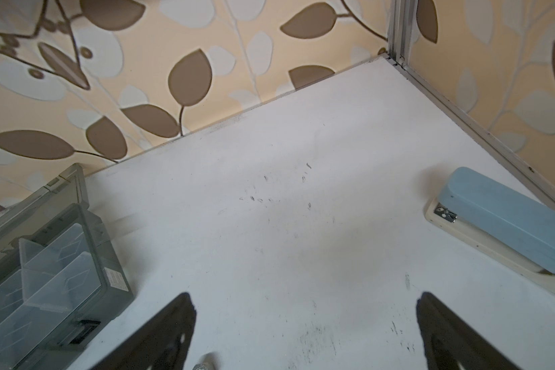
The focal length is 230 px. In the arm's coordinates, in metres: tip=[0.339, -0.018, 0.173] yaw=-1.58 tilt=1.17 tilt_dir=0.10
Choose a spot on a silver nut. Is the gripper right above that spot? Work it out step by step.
Silver nut: pixel (207, 368)
Where the gripper would land: (345, 347)
Error right in the image ≈ -0.143 m
Error up in the image ≈ -0.015 m
Image right, in the arm's axes = (cos(yaw), sin(yaw)) = (cos(-1.58), sin(-1.58)) = (-0.009, -1.000)
Image up, in the arm's axes = (-sin(yaw), cos(yaw)) = (1.000, -0.009)
Move = error right × image right + error up × image up = -0.143 × (-0.009, -1.000) + (-0.015) × (1.000, -0.009) = (-0.014, 0.143) m
New position = tip + move = (0.339, -0.018) + (-0.014, 0.143) = (0.325, 0.125) m
Length of the move = √((-0.014)² + 0.143²) = 0.144 m
Lined up (within 0.02 m)? 0.144 ≥ 0.02, so no
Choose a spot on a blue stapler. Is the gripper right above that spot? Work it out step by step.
Blue stapler: pixel (540, 243)
Where the gripper would land: (345, 347)
Error right in the image ≈ 0.170 m
Error up in the image ≈ 0.060 m
Image right, in the arm's axes = (cos(yaw), sin(yaw)) = (cos(-1.58), sin(-1.58)) = (-0.009, -1.000)
Image up, in the arm's axes = (-sin(yaw), cos(yaw)) = (1.000, -0.009)
Move = error right × image right + error up × image up = 0.170 × (-0.009, -1.000) + 0.060 × (1.000, -0.009) = (0.058, -0.171) m
New position = tip + move = (0.339, -0.018) + (0.058, -0.171) = (0.397, -0.189) m
Length of the move = √(0.058² + (-0.171)²) = 0.181 m
Lined up (within 0.02 m)? 0.181 ≥ 0.02, so no
